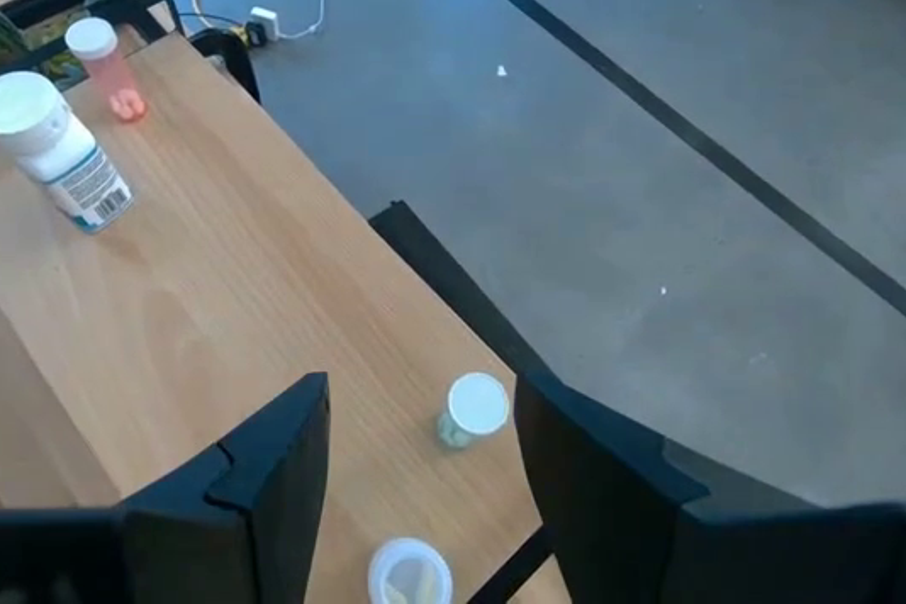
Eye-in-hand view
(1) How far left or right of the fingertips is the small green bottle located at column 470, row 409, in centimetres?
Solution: 2.8 to the right
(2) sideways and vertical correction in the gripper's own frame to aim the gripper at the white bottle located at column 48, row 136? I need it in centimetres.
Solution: 17.4 to the left, then 3.7 up
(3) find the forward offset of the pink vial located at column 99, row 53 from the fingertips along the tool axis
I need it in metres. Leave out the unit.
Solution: 0.245
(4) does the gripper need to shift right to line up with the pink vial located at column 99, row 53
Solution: no
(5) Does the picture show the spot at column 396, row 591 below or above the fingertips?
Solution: below
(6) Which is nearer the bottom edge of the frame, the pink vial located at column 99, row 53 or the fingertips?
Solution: the fingertips
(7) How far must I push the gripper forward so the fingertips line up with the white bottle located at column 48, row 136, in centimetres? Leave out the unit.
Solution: 18.3
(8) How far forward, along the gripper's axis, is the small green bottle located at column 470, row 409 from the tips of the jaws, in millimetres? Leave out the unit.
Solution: 105
